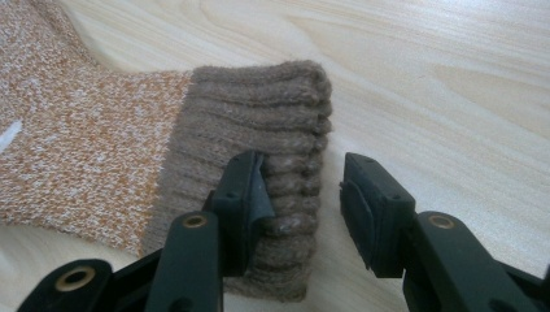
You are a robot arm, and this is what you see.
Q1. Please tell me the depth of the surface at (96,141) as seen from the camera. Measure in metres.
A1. 0.124m

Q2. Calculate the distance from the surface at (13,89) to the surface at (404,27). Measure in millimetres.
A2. 207mm

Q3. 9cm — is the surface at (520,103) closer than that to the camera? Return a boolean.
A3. false

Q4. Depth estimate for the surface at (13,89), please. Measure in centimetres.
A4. 15.1cm

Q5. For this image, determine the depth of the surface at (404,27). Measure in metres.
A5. 0.138m

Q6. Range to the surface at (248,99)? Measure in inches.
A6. 3.9in

